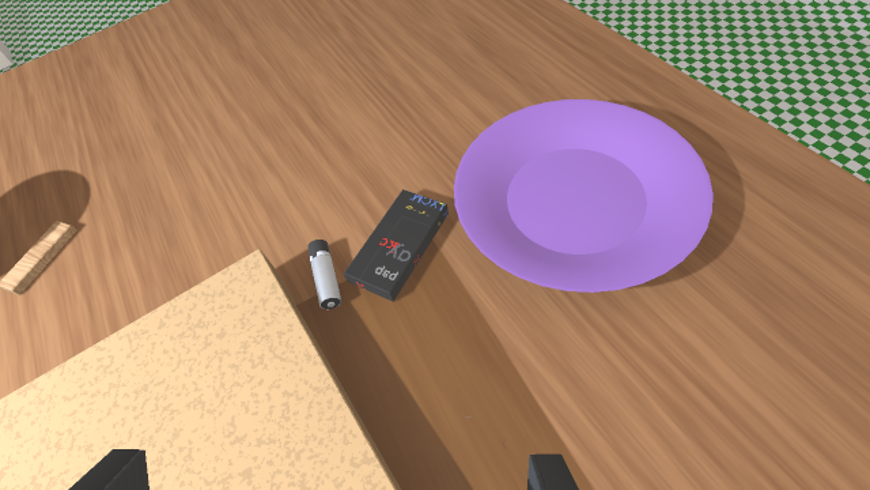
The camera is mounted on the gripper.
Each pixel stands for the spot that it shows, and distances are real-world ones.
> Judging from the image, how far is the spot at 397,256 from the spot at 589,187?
14.6 cm
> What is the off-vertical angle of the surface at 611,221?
90°
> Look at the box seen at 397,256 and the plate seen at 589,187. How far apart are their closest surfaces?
1.0 cm
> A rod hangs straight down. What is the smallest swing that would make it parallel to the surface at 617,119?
65°
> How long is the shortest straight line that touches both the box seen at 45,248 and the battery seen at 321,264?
20.7 cm
